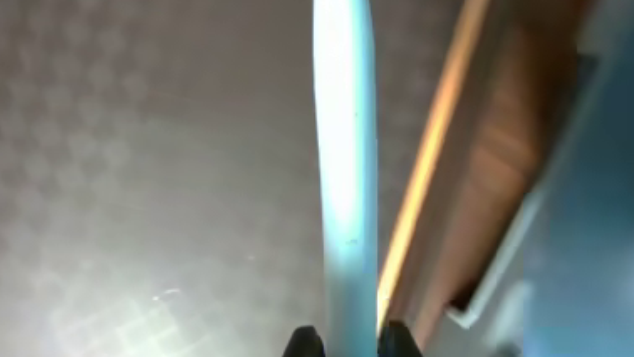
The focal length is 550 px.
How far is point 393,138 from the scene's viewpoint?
0.921 feet

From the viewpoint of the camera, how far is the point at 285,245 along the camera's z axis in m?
0.285

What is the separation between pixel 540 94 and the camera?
0.280 metres

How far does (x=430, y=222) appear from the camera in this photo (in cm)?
28.3

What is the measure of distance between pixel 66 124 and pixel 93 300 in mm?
91

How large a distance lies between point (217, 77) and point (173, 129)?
34 mm

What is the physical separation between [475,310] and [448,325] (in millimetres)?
24

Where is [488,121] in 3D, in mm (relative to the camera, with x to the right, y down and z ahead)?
(91, -30, 280)

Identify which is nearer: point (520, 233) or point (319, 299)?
point (520, 233)

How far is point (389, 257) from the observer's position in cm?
28.4

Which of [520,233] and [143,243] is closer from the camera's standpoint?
[520,233]

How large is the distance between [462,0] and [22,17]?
0.727ft

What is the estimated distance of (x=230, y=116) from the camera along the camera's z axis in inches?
11.08

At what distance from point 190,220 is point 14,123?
0.326 ft

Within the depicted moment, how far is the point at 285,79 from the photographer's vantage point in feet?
0.919

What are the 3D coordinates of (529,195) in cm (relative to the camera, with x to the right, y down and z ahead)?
(11.4, 0.9, 28.5)

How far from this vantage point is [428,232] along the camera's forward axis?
28.3 cm

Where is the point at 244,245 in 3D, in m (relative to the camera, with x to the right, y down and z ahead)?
(-0.037, 0.035, 0.285)

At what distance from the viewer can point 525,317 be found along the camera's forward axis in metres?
0.215

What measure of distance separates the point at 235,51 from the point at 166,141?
58mm
